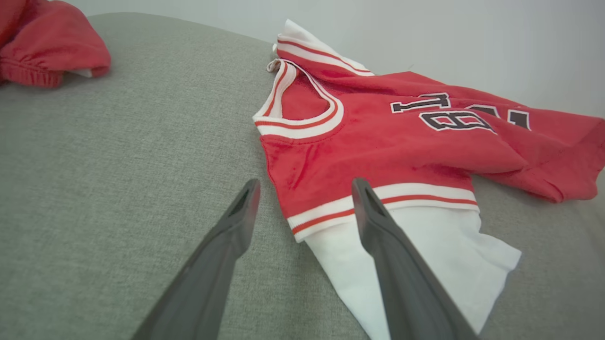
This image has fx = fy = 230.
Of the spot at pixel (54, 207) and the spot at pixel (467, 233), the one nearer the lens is the spot at pixel (54, 207).
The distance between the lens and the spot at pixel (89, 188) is 5 in.
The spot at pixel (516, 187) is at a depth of 8 in.
